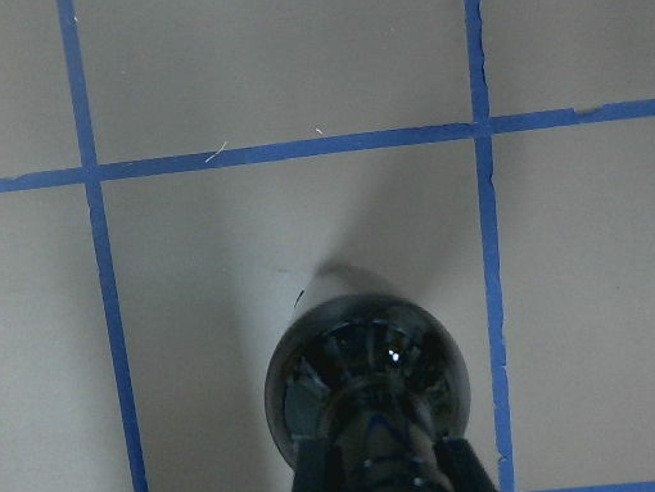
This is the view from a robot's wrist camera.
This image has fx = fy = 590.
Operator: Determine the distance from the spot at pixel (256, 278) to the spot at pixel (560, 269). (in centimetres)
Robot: Roughly 18.8 centimetres.
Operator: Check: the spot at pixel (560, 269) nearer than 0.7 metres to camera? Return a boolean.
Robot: true
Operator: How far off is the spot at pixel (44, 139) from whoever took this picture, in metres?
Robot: The depth is 0.373 metres.
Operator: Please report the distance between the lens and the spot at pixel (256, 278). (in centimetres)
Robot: It's roughly 37.4 centimetres from the lens.
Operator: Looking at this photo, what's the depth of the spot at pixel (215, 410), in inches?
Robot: It's 15.3 inches away.
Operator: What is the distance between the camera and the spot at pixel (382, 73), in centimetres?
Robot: Estimated at 35.2 centimetres.
